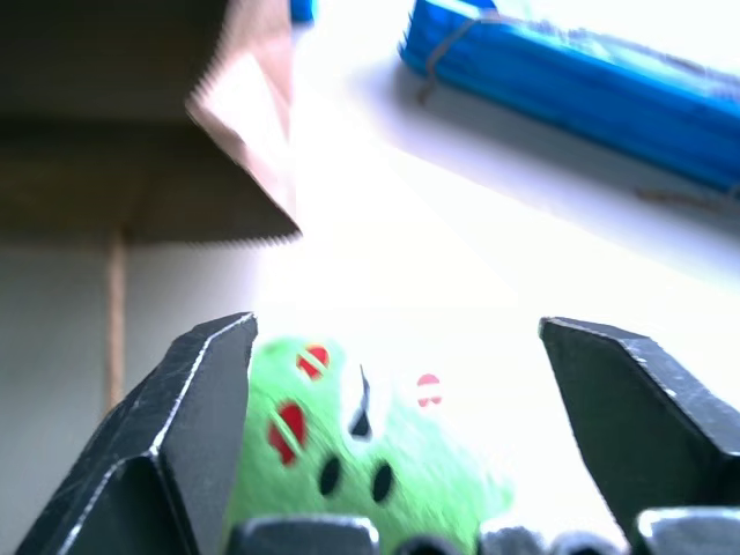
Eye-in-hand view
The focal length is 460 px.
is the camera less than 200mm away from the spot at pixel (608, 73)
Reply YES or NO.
NO

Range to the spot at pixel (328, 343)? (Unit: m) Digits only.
0.143

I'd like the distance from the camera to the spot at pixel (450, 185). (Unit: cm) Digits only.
26.1

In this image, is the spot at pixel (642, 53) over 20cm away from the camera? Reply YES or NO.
YES

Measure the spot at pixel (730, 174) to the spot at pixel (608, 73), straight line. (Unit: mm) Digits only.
106

